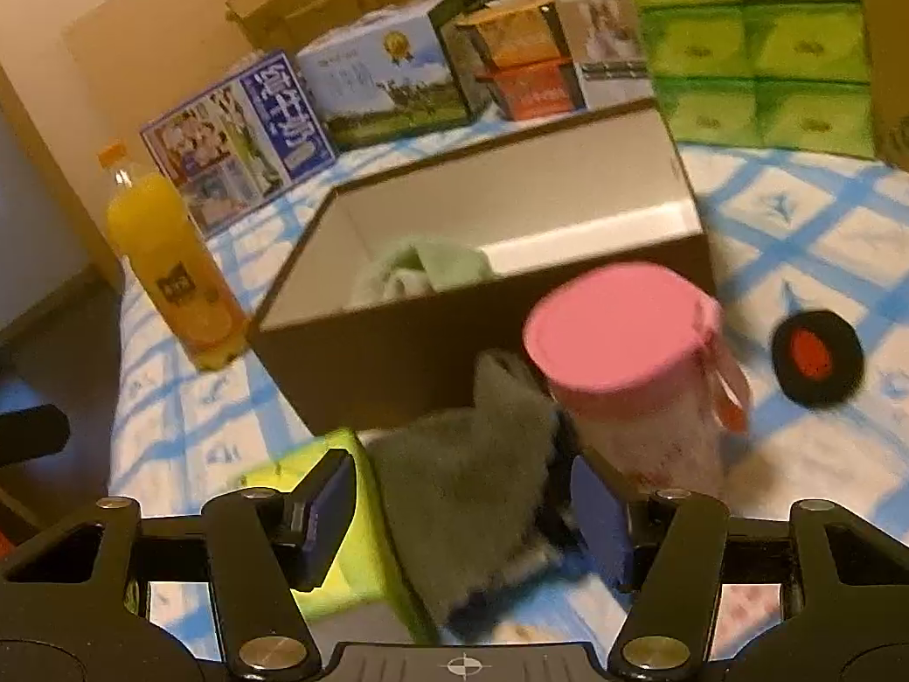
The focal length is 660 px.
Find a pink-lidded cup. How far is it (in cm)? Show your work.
Pixel: (627, 348)
Opposite edges: (577, 429), (723, 338)
Size in pixels = √((723 - 577)² + (429 - 338)²) = 172 px
True size ≈ 8.4 cm
Distance = focal length · true size / size in pixels = 660 · 8.4 / 172 = 32.2 cm
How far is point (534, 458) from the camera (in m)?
0.325
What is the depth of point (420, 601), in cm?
35.4
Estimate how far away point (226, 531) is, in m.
0.085
